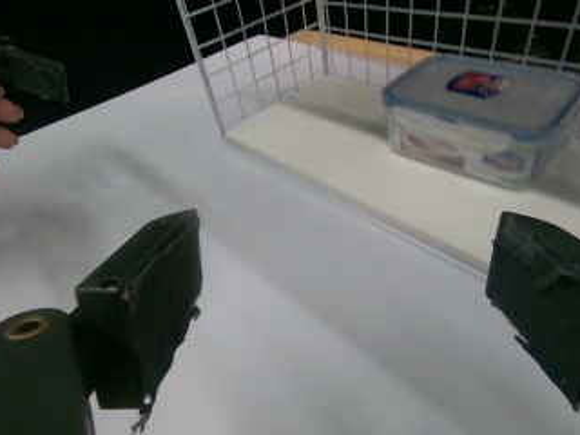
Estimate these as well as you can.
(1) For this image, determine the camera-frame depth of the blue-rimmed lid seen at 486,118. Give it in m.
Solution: 0.244 meters.
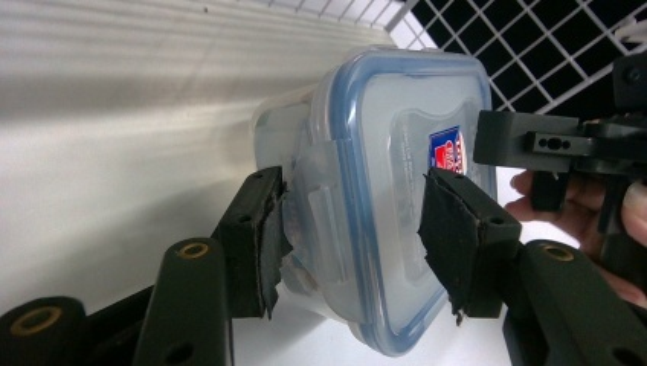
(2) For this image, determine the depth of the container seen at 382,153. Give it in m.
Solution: 0.090 meters.
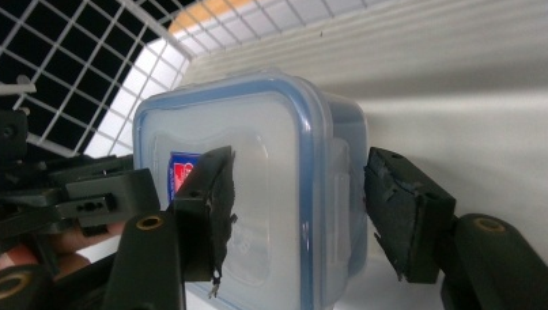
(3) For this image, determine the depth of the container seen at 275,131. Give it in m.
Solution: 0.082 meters.
